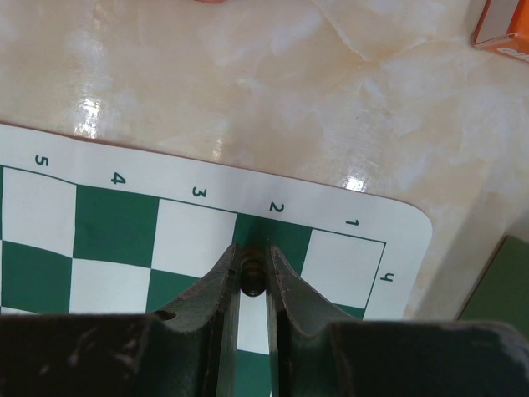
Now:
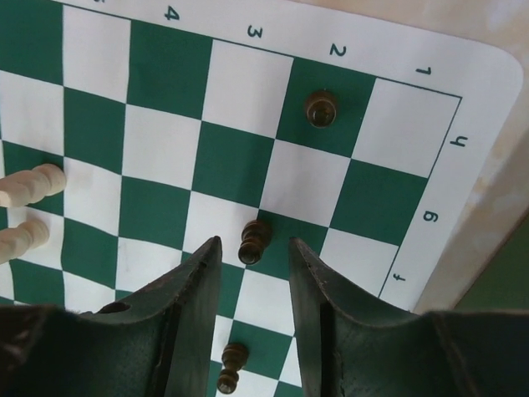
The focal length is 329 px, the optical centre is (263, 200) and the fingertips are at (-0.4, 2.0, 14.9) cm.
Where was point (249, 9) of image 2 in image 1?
[193, 174]
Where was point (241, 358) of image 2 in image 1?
out of view
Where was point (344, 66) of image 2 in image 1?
[283, 220]
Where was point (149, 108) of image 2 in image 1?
[97, 260]
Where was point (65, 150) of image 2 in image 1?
[2, 300]
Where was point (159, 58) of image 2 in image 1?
[106, 217]
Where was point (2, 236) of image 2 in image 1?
out of view
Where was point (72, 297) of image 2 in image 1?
out of view
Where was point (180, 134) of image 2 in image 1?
[129, 282]
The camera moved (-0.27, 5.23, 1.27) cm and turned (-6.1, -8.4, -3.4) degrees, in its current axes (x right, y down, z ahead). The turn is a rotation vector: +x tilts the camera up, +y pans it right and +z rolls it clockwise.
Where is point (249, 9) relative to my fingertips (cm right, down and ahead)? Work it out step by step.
Same point in image 1: (193, 174)
Lens distortion: small
Without the rotation = (193, 174) rotated by (6.1, 8.4, 3.4) degrees = (244, 136)
Disparity in y = 136 - 9 = 127 px
Pixels from centre = 136 - 200 = -64 px
Depth = (focal length * move down - pixels from centre * move ahead) / disparity = (329 * 5.23 - (-64) * 1.27) / 127 = (1720.67 - (-81.28)) / 127 = 1801.95 / 127 = 14.2 cm
Right of the camera = (x - centre x) * depth / focal length = (249 - 263) * 14.2 / 329 = -0.6 cm
Down from the camera = (y - centre y) * depth / focal length = (9 - 200) * 14.2 / 329 = -8.2 cm
From the fingertips = (right, down, depth) - fingertips = (-0.6, -8.2, 14.2) - (-0.4, 2.0, 14.9) = (-0.2, -10.2, -0.7) cm
Between the fingers? no
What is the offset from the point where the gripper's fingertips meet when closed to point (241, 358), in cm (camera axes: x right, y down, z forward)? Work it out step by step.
Same point in image 1: out of view, so can't triangulate
Depth by eye ~ 19.5 cm
Right of the camera = (x - centre x) * depth / focal length = (241 - 263) * 19.5 / 329 = -1.3 cm
Down from the camera = (y - centre y) * depth / focal length = (358 - 200) * 19.5 / 329 = 9.4 cm
From the fingertips = (right, down, depth) - fingertips = (-1.3, 9.4, 19.5) - (-0.4, 2.0, 14.9) = (-0.9, 7.4, 4.6) cm
Between the fingers? no
